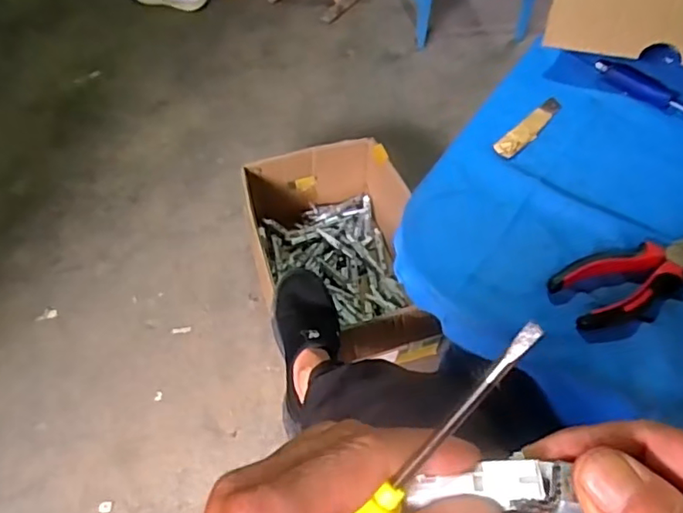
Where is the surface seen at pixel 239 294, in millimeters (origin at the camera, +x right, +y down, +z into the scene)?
(-215, 81, 1228)

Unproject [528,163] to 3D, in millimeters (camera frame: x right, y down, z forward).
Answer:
(182, -91, 566)

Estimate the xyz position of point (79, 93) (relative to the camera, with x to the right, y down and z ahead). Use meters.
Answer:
(-0.698, -0.436, 1.551)

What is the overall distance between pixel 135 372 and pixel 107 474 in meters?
0.18

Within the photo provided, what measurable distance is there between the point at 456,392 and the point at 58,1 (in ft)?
6.28

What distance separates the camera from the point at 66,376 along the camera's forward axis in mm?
1095

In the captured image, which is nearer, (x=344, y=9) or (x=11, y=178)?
(x=11, y=178)

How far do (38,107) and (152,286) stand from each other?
665 millimetres

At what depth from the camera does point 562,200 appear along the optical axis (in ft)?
1.75

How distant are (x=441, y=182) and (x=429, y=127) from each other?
110.0 cm

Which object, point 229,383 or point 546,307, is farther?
point 229,383

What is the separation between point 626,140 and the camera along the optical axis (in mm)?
588

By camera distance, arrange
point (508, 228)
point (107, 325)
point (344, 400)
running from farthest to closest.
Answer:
point (107, 325) → point (344, 400) → point (508, 228)

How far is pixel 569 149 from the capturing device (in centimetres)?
57.8

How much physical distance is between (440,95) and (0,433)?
1295 millimetres

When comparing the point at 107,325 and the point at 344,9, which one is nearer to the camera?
the point at 107,325

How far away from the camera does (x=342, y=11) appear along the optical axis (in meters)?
1.84

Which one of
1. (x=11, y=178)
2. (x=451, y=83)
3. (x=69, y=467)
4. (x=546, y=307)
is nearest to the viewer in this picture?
(x=546, y=307)

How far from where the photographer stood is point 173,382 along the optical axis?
43.55 inches

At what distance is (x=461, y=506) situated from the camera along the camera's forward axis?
205 millimetres

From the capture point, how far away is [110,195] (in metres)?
1.36

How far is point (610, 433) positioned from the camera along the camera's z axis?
0.693ft

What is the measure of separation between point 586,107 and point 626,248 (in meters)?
0.19
